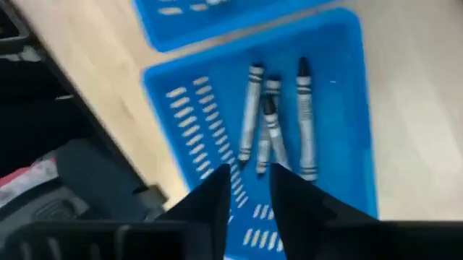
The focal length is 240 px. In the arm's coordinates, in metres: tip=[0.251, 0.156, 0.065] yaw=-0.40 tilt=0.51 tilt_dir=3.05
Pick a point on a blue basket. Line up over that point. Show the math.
Blue basket: at (197, 85)
Going straight down, the gripper lands at: (292, 114)
Gap right in the image ≈ -0.064 m
Gap up in the image ≈ 0.018 m
Image right, in the arm's axes = (cos(yaw), sin(yaw)) = (cos(-0.40), sin(-0.40)) = (0.921, -0.389)
Image up, in the arm's axes = (-sin(yaw), cos(yaw)) = (0.389, 0.921)
Move = gap right * image right + gap up * image up = -0.064 * (0.921, -0.389) + 0.018 * (0.389, 0.921) = (-0.052, 0.041) m
New position = tip + move = (0.251, 0.156) + (-0.052, 0.041) = (0.199, 0.197) m
Distance to move = sqrt((-0.052)^2 + 0.041^2) = 0.066 m
Lined up before the move (within 0.02 m)? 0.066 >= 0.02, so no
